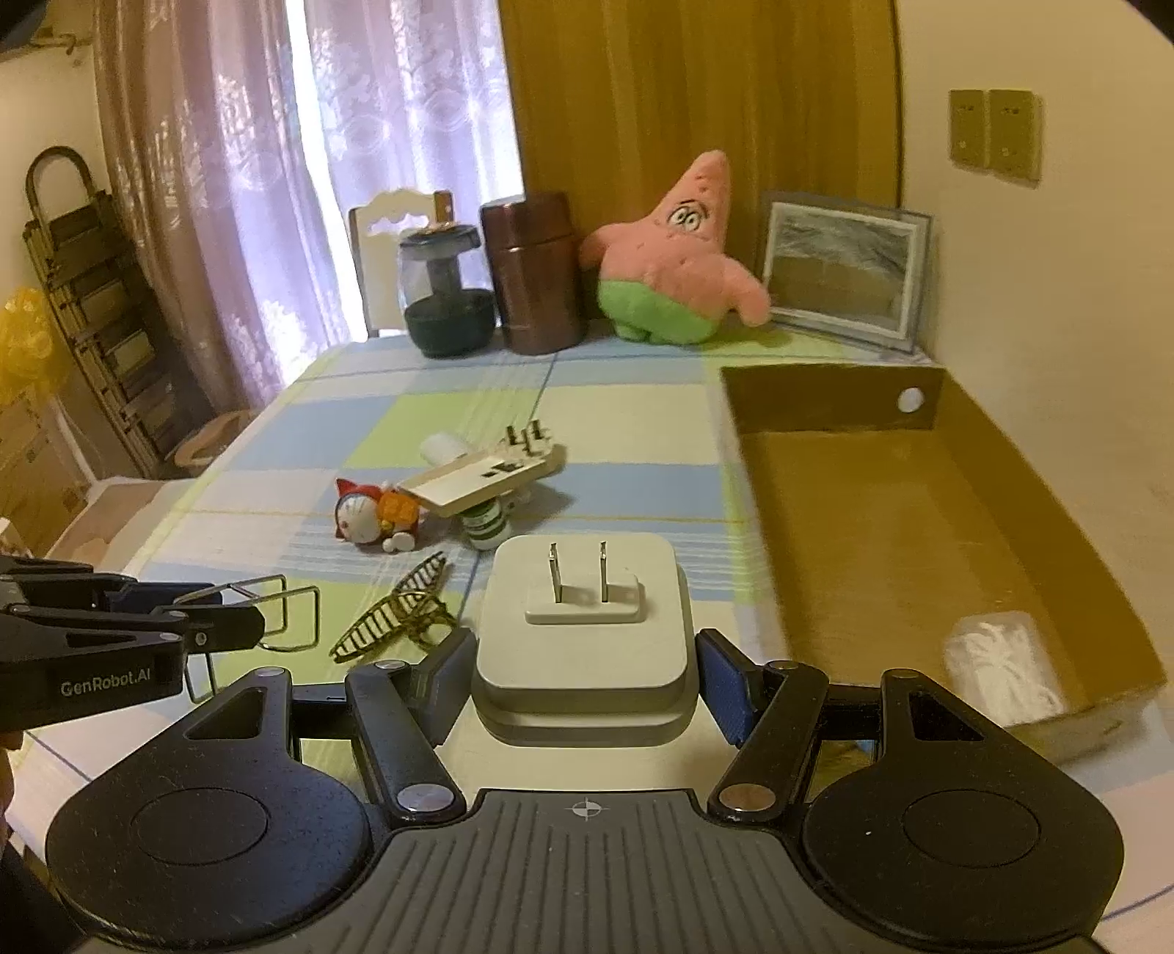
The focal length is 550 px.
To bring the cardboard box at (899, 525) to the white plug adapter, is the motion to the right or to the left in the image?
left
Is the white plug adapter narrow enough to grasp if the fingers open to 10 cm? (Y/N)
Y.
Would getting the cardboard box at (899, 525) to the white plug adapter involve moving it closer to the camera or farther from the camera?
closer
